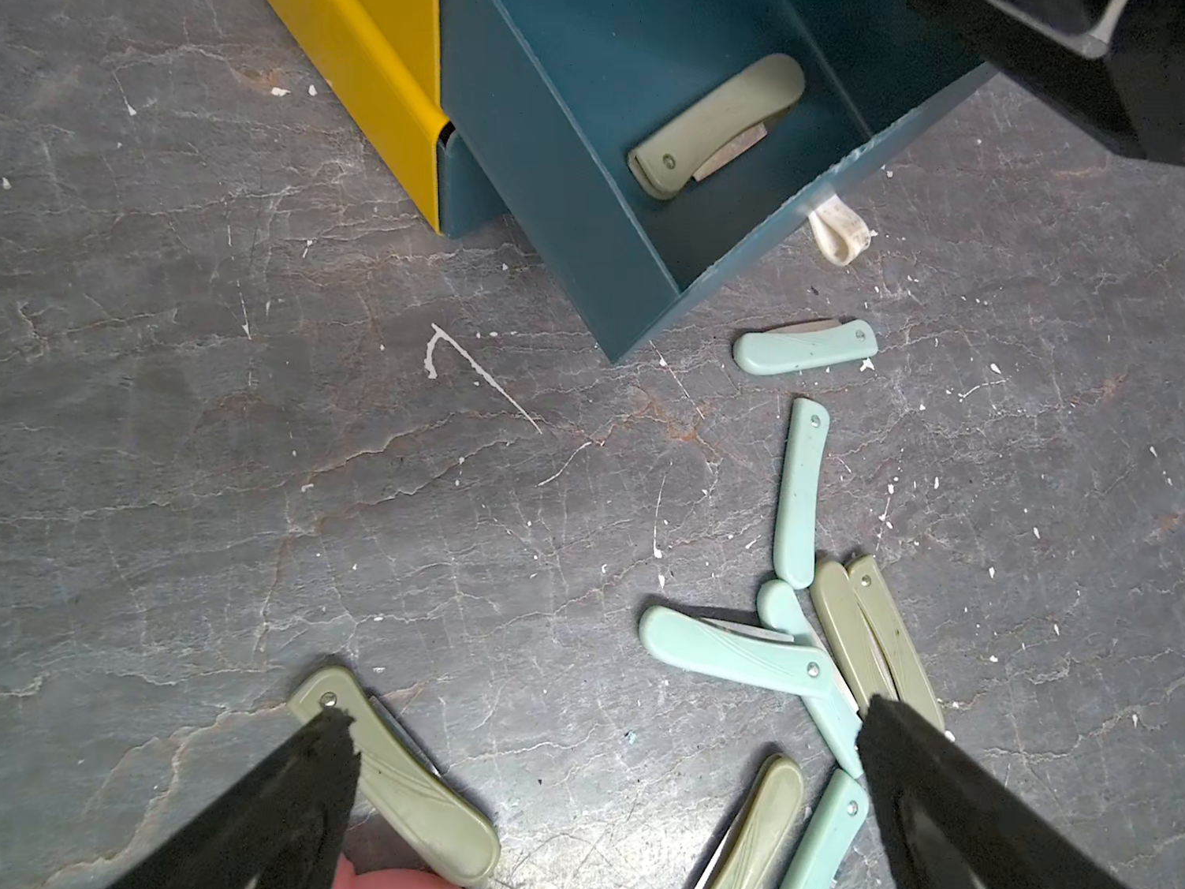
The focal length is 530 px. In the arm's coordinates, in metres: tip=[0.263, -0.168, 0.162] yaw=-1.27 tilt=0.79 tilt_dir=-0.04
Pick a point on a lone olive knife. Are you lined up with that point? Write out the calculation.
Lone olive knife: at (414, 793)
Spot straight below the gripper: (503, 658)
Gap right in the image: about -0.033 m
Gap up in the image: about -0.044 m
Image right, in the arm's axes = (cos(yaw), sin(yaw)) = (cos(-1.27), sin(-1.27)) = (0.296, -0.955)
Image up, in the arm's axes = (-sin(yaw), cos(yaw)) = (0.955, 0.296)
Move = gap right * image right + gap up * image up = -0.033 * (0.296, -0.955) + (-0.044) * (0.955, 0.296) = (-0.052, 0.018) m
Goal = tip + move = (0.263, -0.168) + (-0.052, 0.018) = (0.211, -0.150) m
Length of the move = sqrt((-0.052)^2 + 0.018^2) = 0.055 m
Lined up (within 0.02 m)? 0.055 >= 0.02, so no
